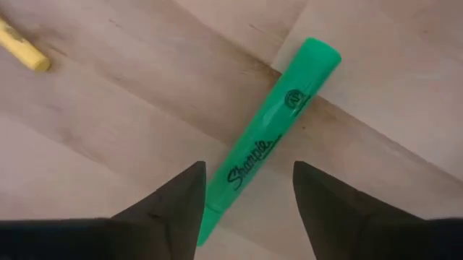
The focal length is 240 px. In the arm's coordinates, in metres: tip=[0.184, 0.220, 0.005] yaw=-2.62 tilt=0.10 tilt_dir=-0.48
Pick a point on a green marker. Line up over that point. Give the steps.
Green marker: pixel (317, 58)
Spot straight below the gripper: (251, 164)
Offset right in the picture ≈ 0.028 m
Offset up in the picture ≈ 0.051 m
Picture right, in the arm's axes = (cos(yaw), sin(yaw)) = (cos(-2.62), sin(-2.62)) = (-0.867, -0.498)
Picture up, in the arm's axes = (-sin(yaw), cos(yaw)) = (0.498, -0.867)
Move = offset right × picture right + offset up × picture up = 0.028 × (-0.867, -0.498) + 0.051 × (0.498, -0.867) = (0.001, -0.058) m
Goal = tip + move = (0.184, 0.220) + (0.001, -0.058) = (0.185, 0.162) m
Distance to move = √(0.001² + (-0.058)²) = 0.058 m
Lined up before moving (within 0.02 m)? 0.058 ≥ 0.02, so no
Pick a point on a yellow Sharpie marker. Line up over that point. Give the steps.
Yellow Sharpie marker: pixel (15, 43)
Spot straight below the gripper: (251, 164)
Offset right in the picture ≈ -0.114 m
Offset up in the picture ≈ 0.058 m
Picture right, in the arm's axes = (cos(yaw), sin(yaw)) = (cos(-2.62), sin(-2.62)) = (-0.867, -0.498)
Picture up, in the arm's axes = (-sin(yaw), cos(yaw)) = (0.498, -0.867)
Move = offset right × picture right + offset up × picture up = -0.114 × (-0.867, -0.498) + 0.058 × (0.498, -0.867) = (0.128, 0.006) m
Goal = tip + move = (0.184, 0.220) + (0.128, 0.006) = (0.312, 0.226) m
Distance to move = √(0.128² + 0.006²) = 0.128 m
Lined up before moving (within 0.02 m)? 0.128 ≥ 0.02, so no
